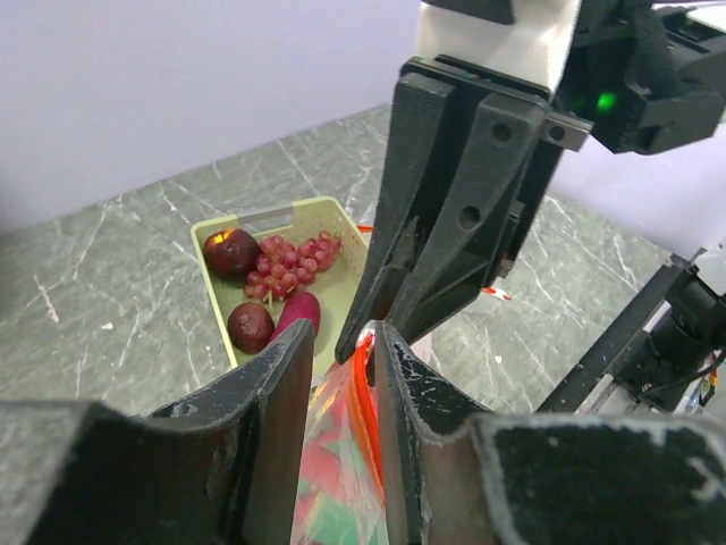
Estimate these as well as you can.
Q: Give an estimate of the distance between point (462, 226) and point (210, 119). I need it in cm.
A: They're about 74.8 cm apart.
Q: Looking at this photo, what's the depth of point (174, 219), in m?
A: The camera is 0.723 m from point (174, 219).
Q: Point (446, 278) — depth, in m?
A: Approximately 0.199 m.
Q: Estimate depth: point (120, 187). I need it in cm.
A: Maybe 75.7 cm.
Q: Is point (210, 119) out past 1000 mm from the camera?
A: No.
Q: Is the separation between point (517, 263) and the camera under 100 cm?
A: Yes.
